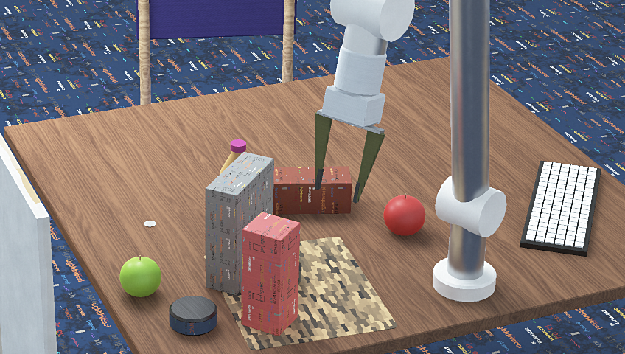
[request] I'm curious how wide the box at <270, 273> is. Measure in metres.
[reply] 0.10 meters
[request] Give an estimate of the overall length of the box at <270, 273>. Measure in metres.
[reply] 0.21 meters
